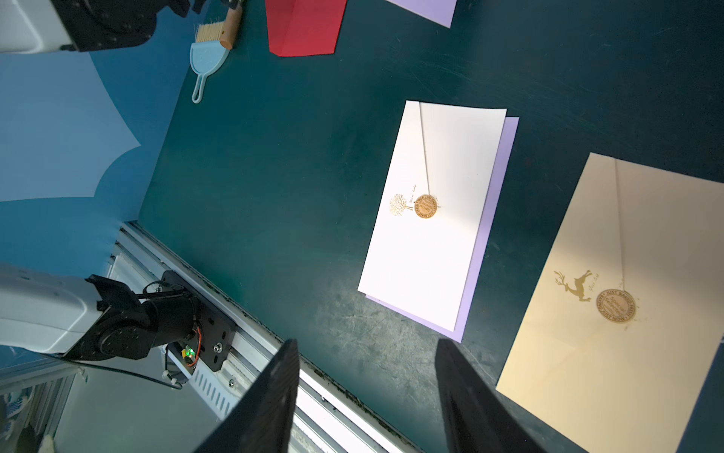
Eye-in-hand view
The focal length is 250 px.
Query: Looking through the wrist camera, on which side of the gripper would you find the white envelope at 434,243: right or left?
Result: right
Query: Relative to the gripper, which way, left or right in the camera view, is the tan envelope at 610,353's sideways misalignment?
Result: right
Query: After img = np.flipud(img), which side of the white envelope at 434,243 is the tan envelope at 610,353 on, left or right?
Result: right
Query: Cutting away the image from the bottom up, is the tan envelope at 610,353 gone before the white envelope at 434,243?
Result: yes
